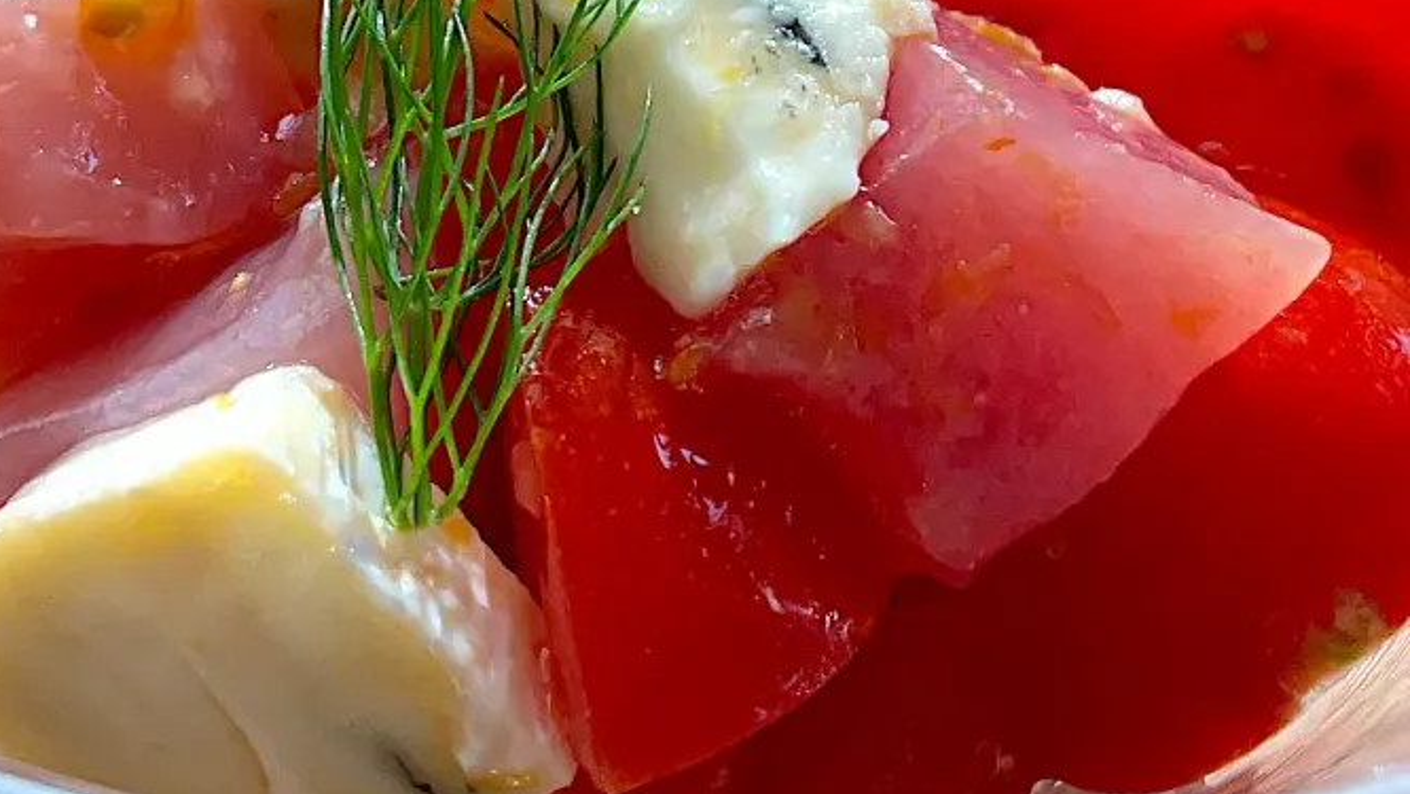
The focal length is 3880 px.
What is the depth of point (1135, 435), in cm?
18.9
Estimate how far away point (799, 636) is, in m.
0.188
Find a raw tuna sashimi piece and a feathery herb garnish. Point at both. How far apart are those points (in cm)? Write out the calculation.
Raw tuna sashimi piece: pixel (1006, 297), depth ≈ 19.0 cm
Feathery herb garnish: pixel (481, 87), depth ≈ 20.5 cm
Offset across the image ≈ 2.7 cm
Depth offset = 20.5 − 19.0 = 1.5 cm
Straight-line distance = √(offset across the image² + depth offset²) = √(2.7² + 1.5²) = 3.1 cm
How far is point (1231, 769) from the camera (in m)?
0.198
